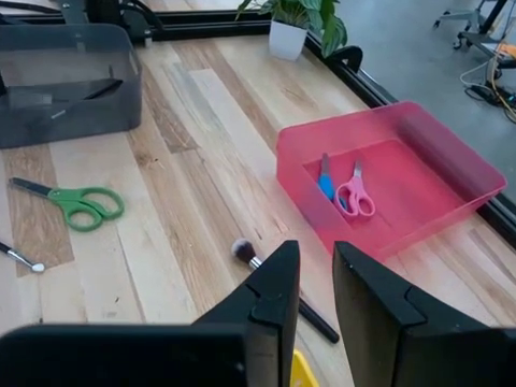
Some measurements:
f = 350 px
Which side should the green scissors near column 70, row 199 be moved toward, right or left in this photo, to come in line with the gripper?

Right.

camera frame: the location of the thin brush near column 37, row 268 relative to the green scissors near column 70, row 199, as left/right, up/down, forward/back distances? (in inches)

Left: 0.0 inches, down: 2.5 inches, back: 2.0 inches.

